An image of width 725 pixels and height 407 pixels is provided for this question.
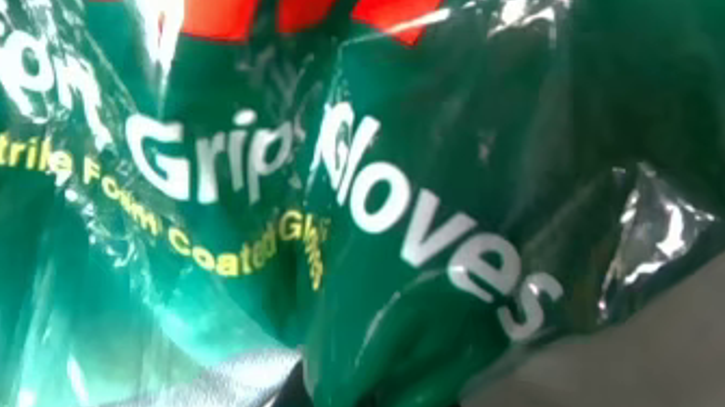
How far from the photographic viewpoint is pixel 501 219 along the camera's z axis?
83mm

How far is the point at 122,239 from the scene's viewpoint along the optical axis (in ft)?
0.308

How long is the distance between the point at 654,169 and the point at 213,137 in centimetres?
5.4

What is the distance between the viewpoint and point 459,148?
0.270 feet

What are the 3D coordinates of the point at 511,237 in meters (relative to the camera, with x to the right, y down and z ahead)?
(0.018, 0.004, 0.084)

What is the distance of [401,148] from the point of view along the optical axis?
0.270 ft

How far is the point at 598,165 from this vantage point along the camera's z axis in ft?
0.274

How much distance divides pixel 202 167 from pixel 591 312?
52mm

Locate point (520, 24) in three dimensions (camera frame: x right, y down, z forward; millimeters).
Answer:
(19, -21, 82)

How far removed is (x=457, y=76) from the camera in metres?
0.082

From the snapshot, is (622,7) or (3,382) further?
(3,382)

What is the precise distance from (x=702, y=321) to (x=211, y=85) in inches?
2.68

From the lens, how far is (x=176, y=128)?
0.288 feet

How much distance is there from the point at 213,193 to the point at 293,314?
0.74 inches

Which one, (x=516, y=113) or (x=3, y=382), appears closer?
(x=516, y=113)

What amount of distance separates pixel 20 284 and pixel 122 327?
1.7 cm

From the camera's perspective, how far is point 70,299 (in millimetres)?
98

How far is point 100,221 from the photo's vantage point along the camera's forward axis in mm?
94

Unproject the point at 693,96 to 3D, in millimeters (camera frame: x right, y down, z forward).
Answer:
(39, -13, 81)

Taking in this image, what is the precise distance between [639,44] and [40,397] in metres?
0.094
